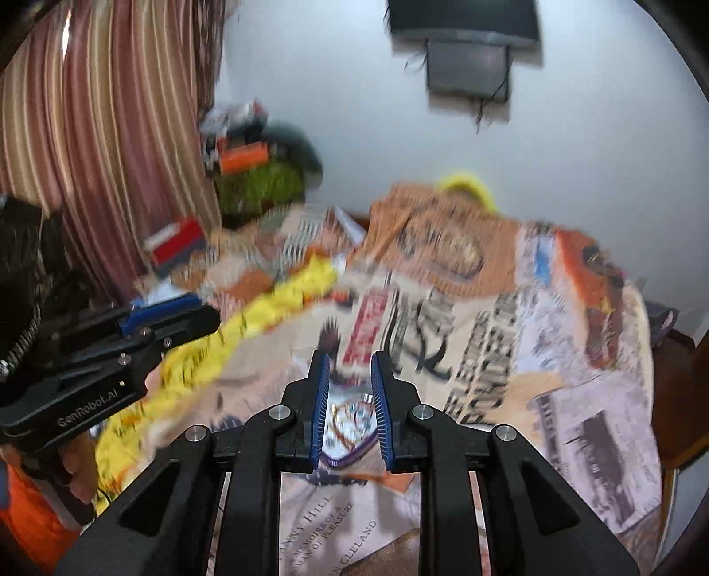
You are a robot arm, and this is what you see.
Query: Please report the distance between the lens and pixel x=446, y=295.
Result: I'd estimate 21.4 in.
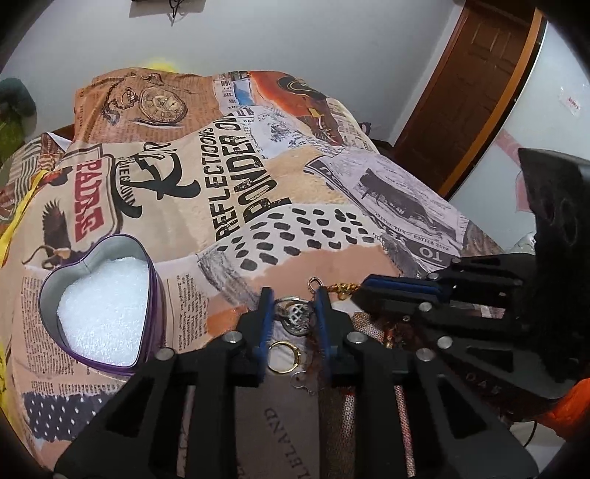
Query: Please report the distance between the lens and pixel x=138, y=180.
Result: I'd estimate 7.6 in.
